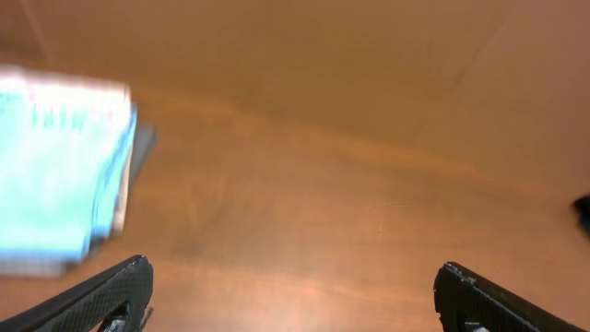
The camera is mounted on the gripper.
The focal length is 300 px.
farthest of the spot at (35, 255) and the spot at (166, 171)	the spot at (166, 171)
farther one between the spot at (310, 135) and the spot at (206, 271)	the spot at (310, 135)
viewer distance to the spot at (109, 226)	0.370 m
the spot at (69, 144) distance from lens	0.382 m
